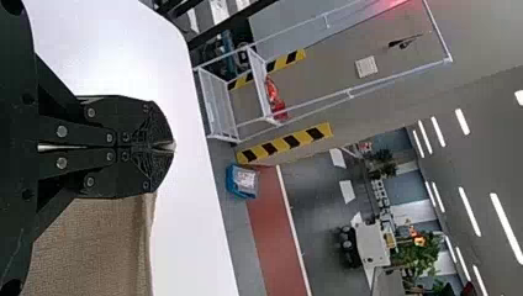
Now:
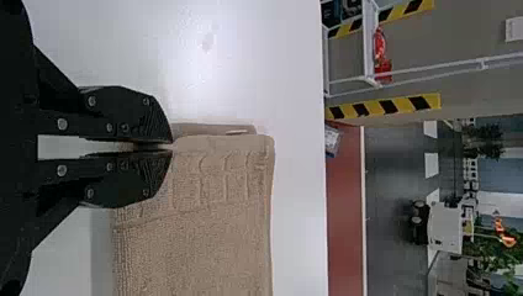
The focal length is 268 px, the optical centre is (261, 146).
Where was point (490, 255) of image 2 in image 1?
[414, 260]
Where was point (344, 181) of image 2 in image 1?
[272, 221]
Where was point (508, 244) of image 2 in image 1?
[420, 244]
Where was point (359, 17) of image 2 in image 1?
[250, 70]
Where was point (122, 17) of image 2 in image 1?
out of view
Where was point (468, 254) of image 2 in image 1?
[397, 265]
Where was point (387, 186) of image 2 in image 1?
[314, 218]
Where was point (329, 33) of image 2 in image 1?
[229, 86]
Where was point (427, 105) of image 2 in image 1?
[321, 134]
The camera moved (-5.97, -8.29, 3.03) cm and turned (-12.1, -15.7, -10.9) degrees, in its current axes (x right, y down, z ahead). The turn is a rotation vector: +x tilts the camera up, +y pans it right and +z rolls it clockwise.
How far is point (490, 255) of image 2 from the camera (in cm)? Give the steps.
In image 1: (414, 260)
Lens distortion: small
Corrected for the turn = (414, 260) rotated by (12.1, 15.7, 10.9) degrees = (488, 251)
Parallax in y = 251 − 255 = -4 px, too small to triangulate
Depth by eye ≈ 647.1 cm
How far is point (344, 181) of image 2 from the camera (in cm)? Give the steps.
In image 1: (272, 221)
Lens distortion: small
Corrected for the turn = (272, 221) rotated by (12.1, 15.7, 10.9) degrees = (337, 172)
Parallax in y = 172 − 181 = -9 px, too small to triangulate
Depth by eye ≈ 246.6 cm
